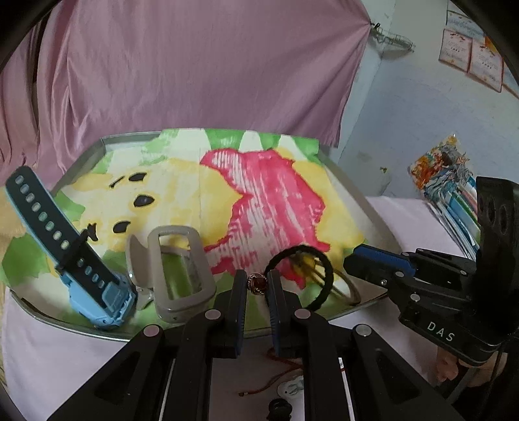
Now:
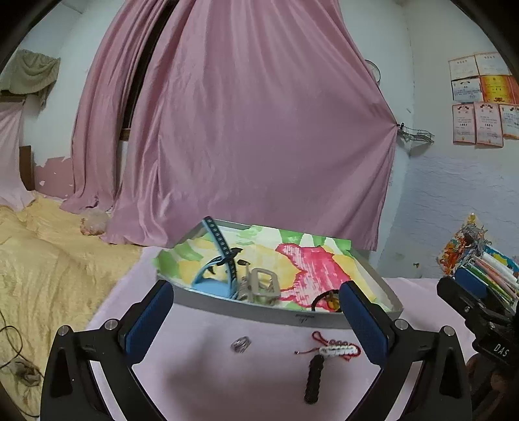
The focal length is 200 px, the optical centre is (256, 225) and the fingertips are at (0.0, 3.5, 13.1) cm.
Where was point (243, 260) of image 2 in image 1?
[145, 196]
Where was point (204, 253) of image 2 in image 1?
[89, 199]
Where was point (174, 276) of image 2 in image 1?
[39, 273]
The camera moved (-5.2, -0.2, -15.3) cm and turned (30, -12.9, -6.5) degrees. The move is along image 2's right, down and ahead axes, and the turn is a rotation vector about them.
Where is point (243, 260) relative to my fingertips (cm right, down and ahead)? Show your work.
Match in image 1: (145, 196)
Lens distortion: too large to triangulate
Estimated depth ≈ 35.4 cm
Right of the camera = (x − centre x) × depth ÷ focal length = (243 − 256) × 35.4 ÷ 200 = -2.3 cm
Down from the camera = (y − centre y) × depth ÷ focal length = (260 − 225) × 35.4 ÷ 200 = 6.2 cm
From the fingertips = (right, down, depth) − fingertips = (-2.3, 6.2, 35.4) − (0.0, 3.5, 13.1) = (-2.3, 2.7, 22.3) cm
Would closing now pinch that exact spot? no
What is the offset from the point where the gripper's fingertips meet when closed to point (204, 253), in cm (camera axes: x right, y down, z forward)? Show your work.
Match in image 1: (89, 199)
Lens distortion: too large to triangulate
Estimated depth ≈ 34.5 cm
Right of the camera ≈ -9.4 cm
Down from the camera ≈ 4.9 cm
From the fingertips = (right, down, depth) − fingertips = (-9.4, 4.9, 34.5) − (0.0, 3.5, 13.1) = (-9.4, 1.4, 21.4) cm
Would closing now pinch that exact spot? no
